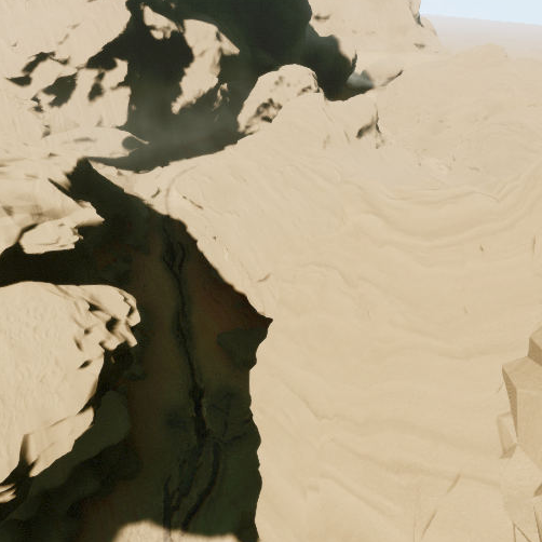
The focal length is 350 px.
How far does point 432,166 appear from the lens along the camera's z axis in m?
57.7

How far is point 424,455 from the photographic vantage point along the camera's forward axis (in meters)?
7.44

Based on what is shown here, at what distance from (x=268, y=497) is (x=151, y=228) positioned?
36265 millimetres

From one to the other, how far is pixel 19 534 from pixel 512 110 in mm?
69362

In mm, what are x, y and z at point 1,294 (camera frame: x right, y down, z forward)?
(-12697, 1050, 15555)

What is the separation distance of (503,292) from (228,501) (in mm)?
25367

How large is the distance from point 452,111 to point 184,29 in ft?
149

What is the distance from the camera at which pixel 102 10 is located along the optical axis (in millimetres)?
42948

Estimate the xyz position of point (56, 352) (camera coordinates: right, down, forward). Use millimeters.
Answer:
(-8769, 3271, 13825)

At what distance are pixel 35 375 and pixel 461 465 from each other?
46.2 ft

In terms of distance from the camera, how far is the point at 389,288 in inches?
473

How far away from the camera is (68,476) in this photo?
21.6 meters

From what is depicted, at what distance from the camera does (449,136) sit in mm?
58313

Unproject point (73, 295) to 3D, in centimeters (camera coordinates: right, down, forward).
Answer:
(-1020, 120, 1731)

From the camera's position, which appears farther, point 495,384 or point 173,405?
point 173,405

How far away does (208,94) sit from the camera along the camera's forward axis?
52533 mm

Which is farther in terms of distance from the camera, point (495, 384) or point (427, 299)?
point (427, 299)

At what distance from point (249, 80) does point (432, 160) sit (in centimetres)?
3573

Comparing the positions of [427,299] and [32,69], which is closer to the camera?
[427,299]

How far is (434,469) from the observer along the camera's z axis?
708cm

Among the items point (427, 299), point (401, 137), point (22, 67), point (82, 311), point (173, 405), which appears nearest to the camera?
point (427, 299)

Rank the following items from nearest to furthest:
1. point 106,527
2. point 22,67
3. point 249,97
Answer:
1. point 106,527
2. point 22,67
3. point 249,97

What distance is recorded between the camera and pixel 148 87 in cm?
4801
